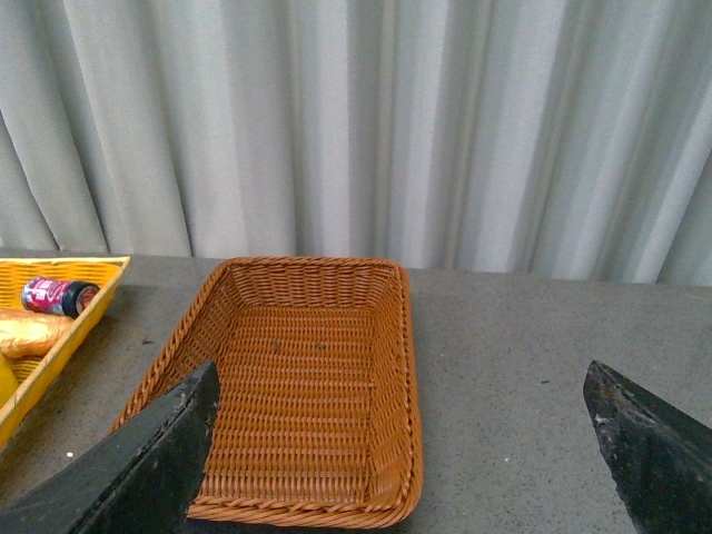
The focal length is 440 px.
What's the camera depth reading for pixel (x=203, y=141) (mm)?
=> 643 mm
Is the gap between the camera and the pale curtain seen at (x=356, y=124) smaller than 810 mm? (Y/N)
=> Y
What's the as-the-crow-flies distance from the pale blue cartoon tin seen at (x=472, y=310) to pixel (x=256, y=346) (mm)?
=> not visible
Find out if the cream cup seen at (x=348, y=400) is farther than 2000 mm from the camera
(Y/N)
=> not in frame
